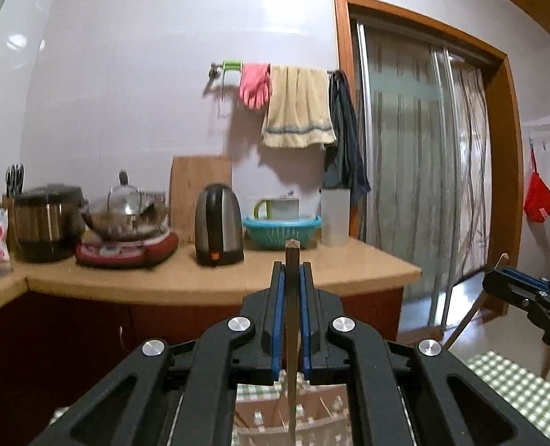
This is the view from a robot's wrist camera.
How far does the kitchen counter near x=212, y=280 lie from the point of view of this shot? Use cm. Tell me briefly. The kitchen counter near x=212, y=280 sits 66.5 cm from the camera.
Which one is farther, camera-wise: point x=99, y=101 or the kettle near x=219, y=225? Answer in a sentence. Between point x=99, y=101 and the kettle near x=219, y=225, the more distant from the lens is point x=99, y=101.
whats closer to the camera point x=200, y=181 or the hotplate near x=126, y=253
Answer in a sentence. The nearer to the camera, of point x=200, y=181 and the hotplate near x=126, y=253, is the hotplate near x=126, y=253.
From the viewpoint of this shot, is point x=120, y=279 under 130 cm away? yes
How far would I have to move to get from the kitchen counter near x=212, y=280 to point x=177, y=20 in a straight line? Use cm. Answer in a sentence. The actual distance between the kitchen counter near x=212, y=280 and point x=177, y=20 is close to 120.4 cm.
